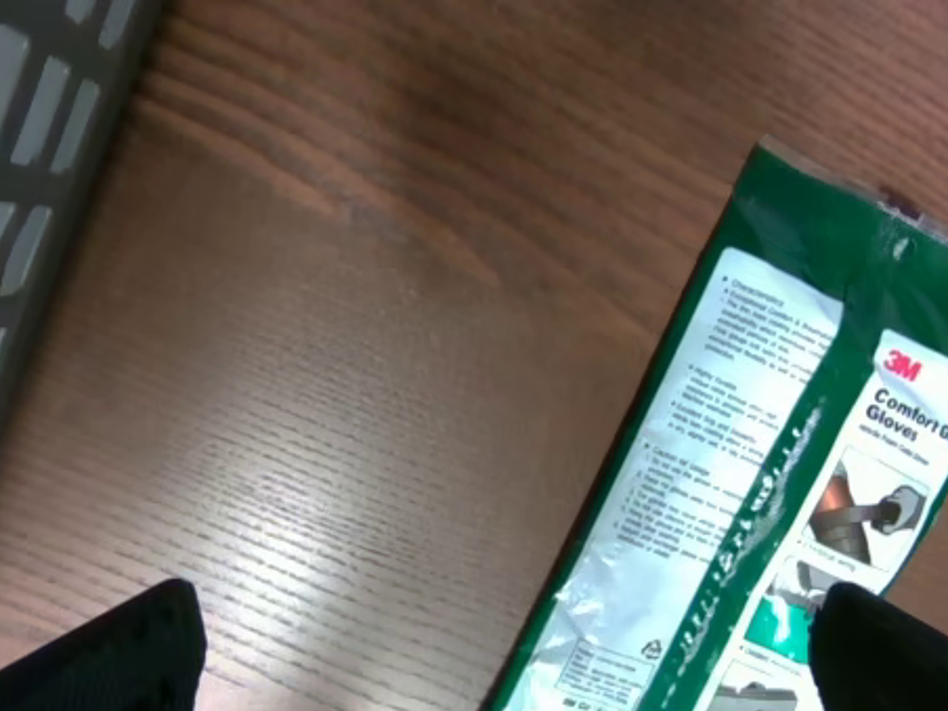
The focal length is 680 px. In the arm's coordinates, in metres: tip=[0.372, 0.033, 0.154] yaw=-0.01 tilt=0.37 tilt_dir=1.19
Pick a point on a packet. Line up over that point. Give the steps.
Packet: pixel (848, 338)
Spot straight below the gripper: (439, 421)
Offset right in the picture ≈ 0.152 m
Offset up in the picture ≈ 0.034 m
Picture right, in the arm's axes = (cos(yaw), sin(yaw)) = (cos(-0.01), sin(-0.01)) = (1.000, -0.010)
Picture up, in the arm's axes = (-sin(yaw), cos(yaw)) = (0.010, 1.000)
Move = offset right · picture right + offset up · picture up = 0.152 · (1.000, -0.010) + 0.034 · (0.010, 1.000) = (0.152, 0.032) m
Target = tip + move = (0.372, 0.033) + (0.152, 0.032) = (0.524, 0.065) m
Length of the move = √(0.152² + 0.032²) = 0.155 m
Already lined up (within 0.02 m)? 0.155 ≥ 0.02, so no
